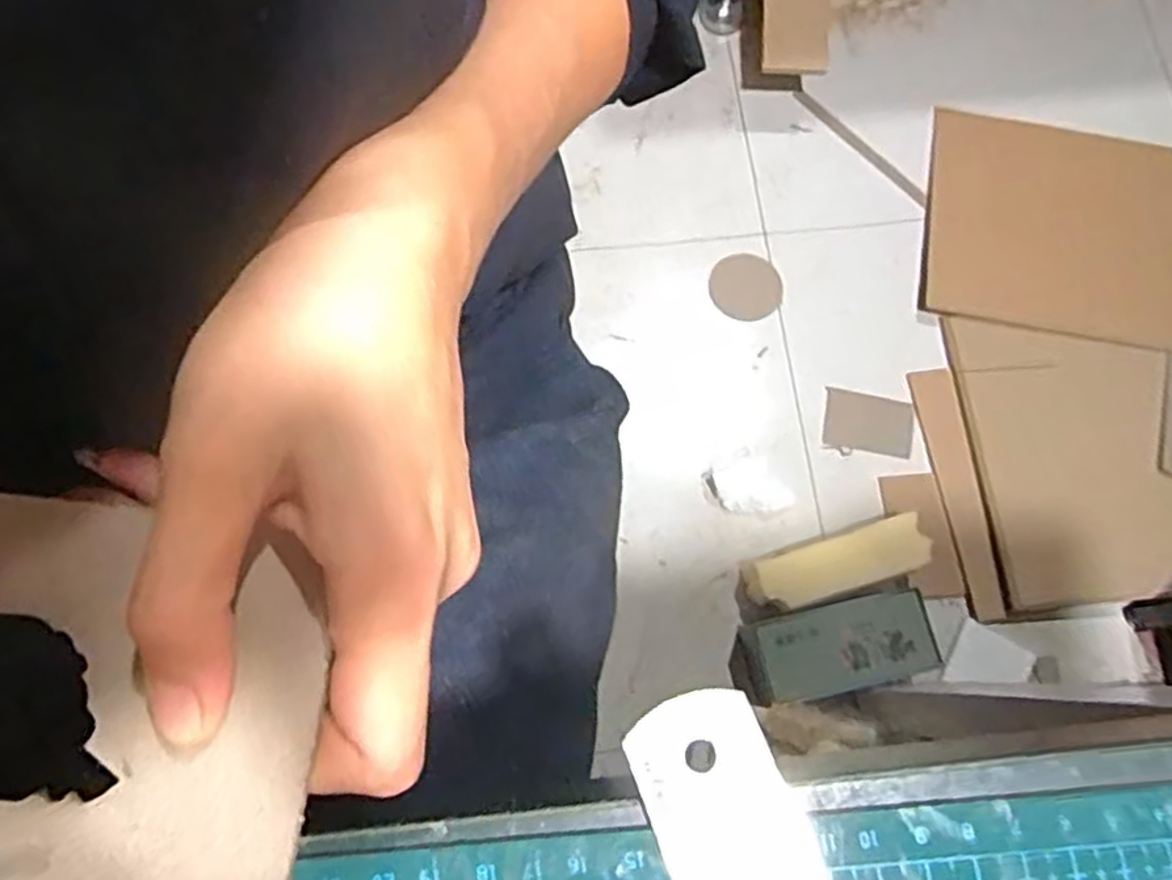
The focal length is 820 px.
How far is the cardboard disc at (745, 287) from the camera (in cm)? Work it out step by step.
Edge pixels: (708, 287), (783, 287)
Real size ≈ 9.7 cm
Size in pixels = 783 - 708 = 75 px
Distance = focal length · real size / size in pixels = 820 · 9.7 / 75 = 106.1 cm
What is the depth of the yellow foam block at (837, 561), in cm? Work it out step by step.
Edge pixels: (746, 597), (931, 538)
Real size ≈ 21.5 cm
Size in pixels = √((931 - 746)² + (597 - 538)²) = 194 px
Distance = focal length · real size / size in pixels = 820 · 21.5 / 194 = 90.9 cm
